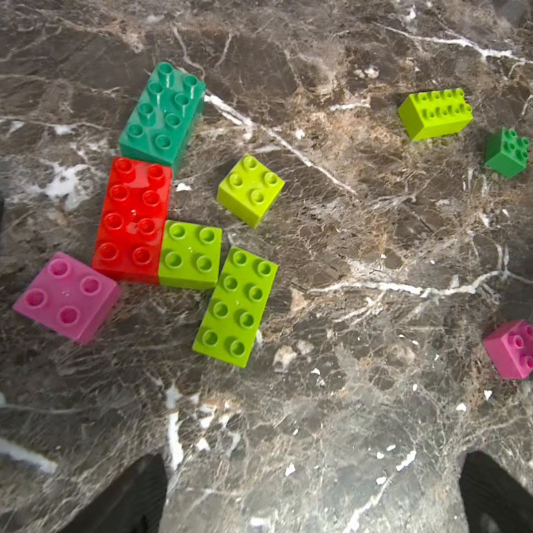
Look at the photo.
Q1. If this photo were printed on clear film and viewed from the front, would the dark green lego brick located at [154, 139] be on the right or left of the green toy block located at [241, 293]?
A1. Left.

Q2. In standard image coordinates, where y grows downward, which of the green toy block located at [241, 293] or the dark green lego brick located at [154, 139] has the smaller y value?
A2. The dark green lego brick.

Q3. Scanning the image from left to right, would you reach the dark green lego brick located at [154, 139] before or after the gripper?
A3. Before.

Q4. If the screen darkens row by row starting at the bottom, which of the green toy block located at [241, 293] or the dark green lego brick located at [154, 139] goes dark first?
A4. The green toy block.

